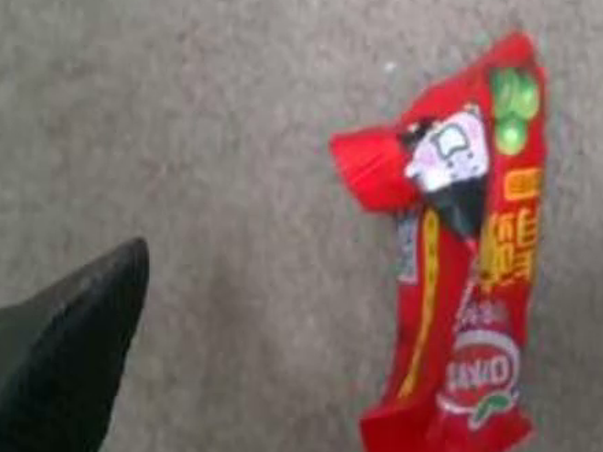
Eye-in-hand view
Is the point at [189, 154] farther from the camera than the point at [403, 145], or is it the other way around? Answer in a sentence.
Seen from the camera, of the point at [189, 154] and the point at [403, 145] the further one is the point at [189, 154].
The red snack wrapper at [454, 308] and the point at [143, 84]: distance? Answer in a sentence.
The straight-line distance between the red snack wrapper at [454, 308] and the point at [143, 84] is 8.2 cm.
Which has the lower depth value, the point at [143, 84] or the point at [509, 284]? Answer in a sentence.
Of the point at [143, 84] and the point at [509, 284], the shallower in depth is the point at [509, 284].
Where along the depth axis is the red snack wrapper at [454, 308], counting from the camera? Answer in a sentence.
In this image, the depth of the red snack wrapper at [454, 308] is roughly 12.7 cm.
